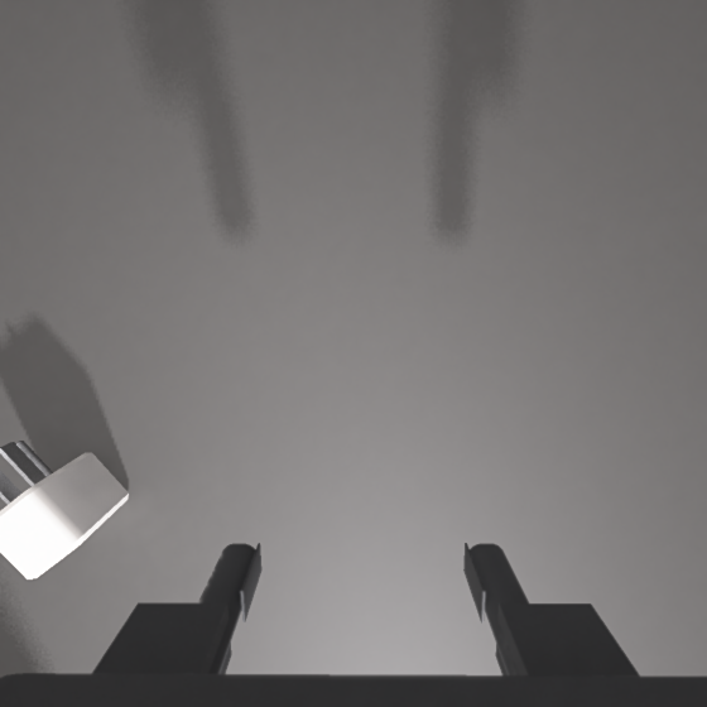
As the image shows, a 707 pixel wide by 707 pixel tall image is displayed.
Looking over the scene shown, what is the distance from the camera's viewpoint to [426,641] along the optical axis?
0.664 ft

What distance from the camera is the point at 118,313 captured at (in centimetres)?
17.9

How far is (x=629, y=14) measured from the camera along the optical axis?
0.506 feet

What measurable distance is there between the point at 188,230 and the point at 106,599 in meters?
0.172

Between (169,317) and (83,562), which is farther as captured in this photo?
(83,562)

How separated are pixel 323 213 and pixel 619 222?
0.369 feet

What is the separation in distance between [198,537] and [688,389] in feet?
0.708

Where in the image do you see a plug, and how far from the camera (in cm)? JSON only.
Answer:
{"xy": [52, 508], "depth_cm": 15.7}

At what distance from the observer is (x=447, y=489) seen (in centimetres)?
18.9

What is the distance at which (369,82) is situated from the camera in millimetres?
161

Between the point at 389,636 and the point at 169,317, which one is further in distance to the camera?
the point at 389,636

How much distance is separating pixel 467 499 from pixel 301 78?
0.179 m

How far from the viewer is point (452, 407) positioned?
18.2 cm

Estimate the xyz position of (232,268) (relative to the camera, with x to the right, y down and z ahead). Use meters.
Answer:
(-0.048, -0.034, 0.174)

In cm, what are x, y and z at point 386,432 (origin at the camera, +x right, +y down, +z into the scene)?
(1.4, 3.3, 18.5)

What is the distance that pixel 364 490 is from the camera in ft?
0.623

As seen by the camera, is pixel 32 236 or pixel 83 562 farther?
pixel 83 562

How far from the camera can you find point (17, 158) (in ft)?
0.555
